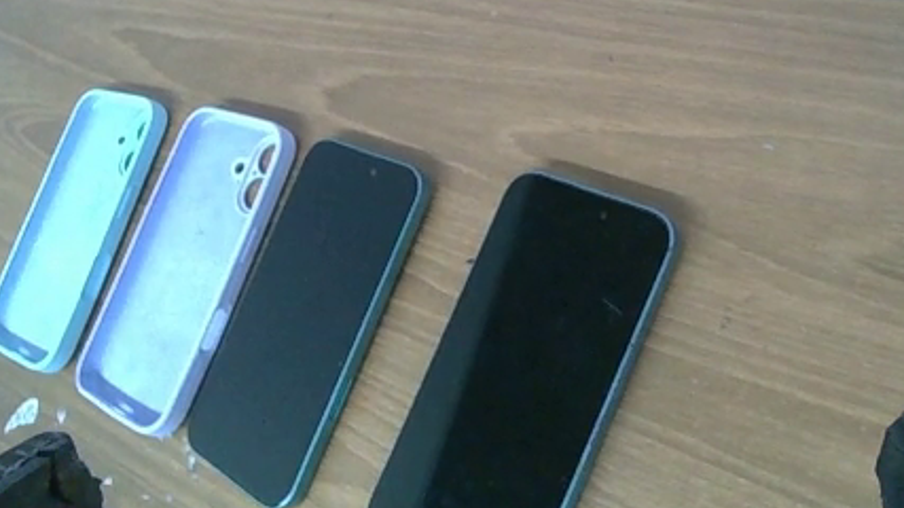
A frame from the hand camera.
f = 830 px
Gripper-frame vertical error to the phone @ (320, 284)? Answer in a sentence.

In the gripper's frame, the vertical correction needed to align with the phone @ (320, 284) is 11.5 cm down.

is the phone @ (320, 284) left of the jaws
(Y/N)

Y

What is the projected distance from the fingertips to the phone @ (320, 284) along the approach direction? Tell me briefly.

Something like 22.0 cm.

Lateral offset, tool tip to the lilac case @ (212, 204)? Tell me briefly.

Should be 13.3 cm left.

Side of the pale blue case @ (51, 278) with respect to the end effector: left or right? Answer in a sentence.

I'd say left.

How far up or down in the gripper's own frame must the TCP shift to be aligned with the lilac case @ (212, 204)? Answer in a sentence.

The TCP, moving up or down in the gripper frame to center on the lilac case @ (212, 204), needs to go 11.1 cm down.

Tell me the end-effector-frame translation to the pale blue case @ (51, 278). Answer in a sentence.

Move 23.4 cm left, 16.6 cm down and 30.6 cm forward.

